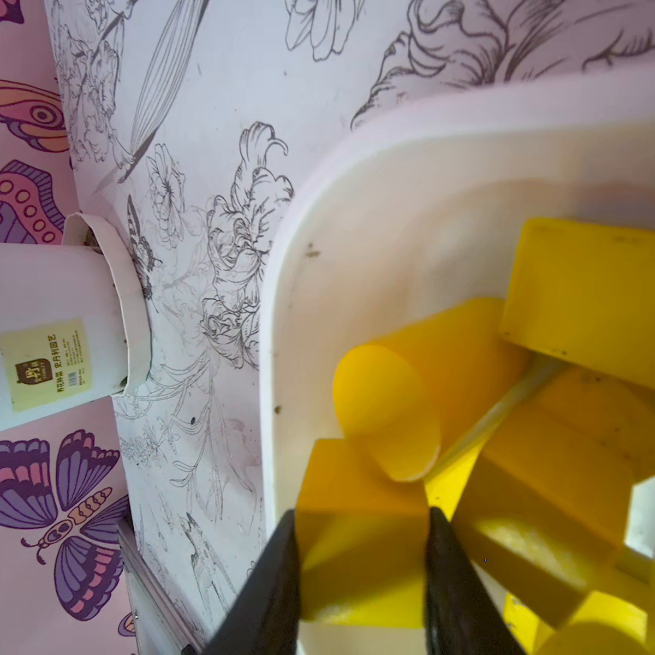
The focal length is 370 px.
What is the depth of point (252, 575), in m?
0.07
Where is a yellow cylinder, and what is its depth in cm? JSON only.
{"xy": [385, 391], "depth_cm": 7.8}
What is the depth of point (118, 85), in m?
0.27
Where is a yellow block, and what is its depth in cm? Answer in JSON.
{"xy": [356, 539], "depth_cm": 8.3}
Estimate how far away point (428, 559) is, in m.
0.08
